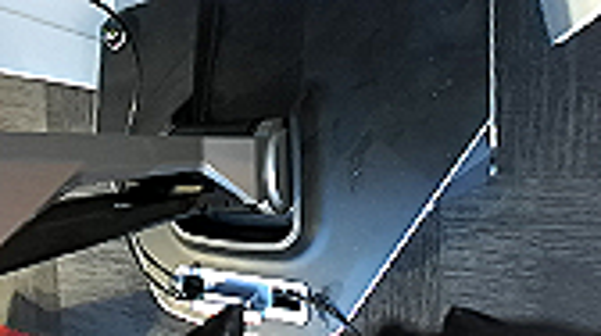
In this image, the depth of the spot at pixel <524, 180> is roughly 585 mm.
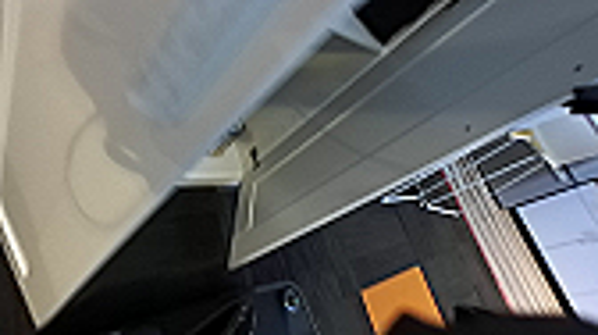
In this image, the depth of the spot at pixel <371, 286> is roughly 1592 mm.
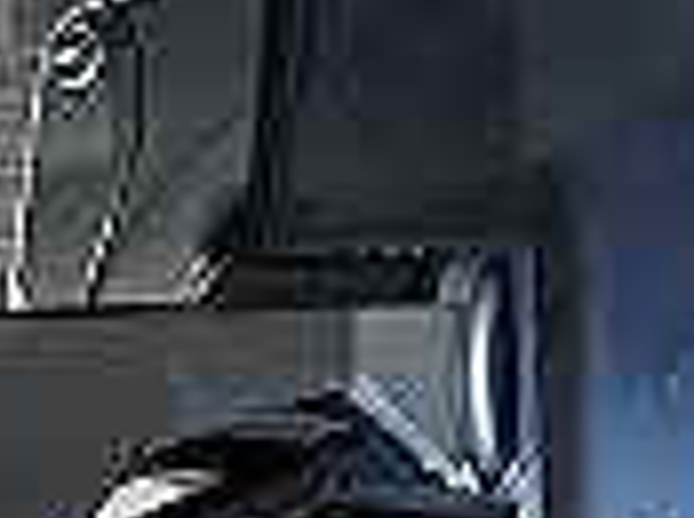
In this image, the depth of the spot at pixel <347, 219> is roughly 487 mm.
